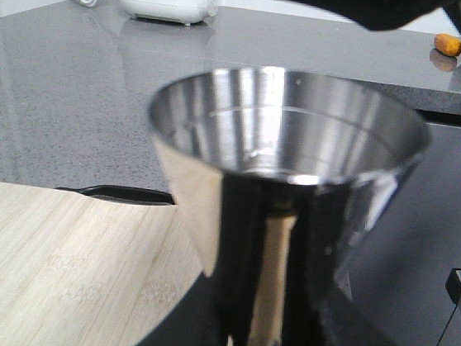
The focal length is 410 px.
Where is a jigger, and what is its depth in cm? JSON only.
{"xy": [285, 163], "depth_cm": 13.5}
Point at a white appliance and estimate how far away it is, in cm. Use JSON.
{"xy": [186, 7], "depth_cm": 88.6}
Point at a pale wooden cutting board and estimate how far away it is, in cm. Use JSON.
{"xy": [94, 270], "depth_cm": 23.7}
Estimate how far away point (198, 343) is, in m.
0.068
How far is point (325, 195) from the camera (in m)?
0.062
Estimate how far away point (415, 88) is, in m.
0.710
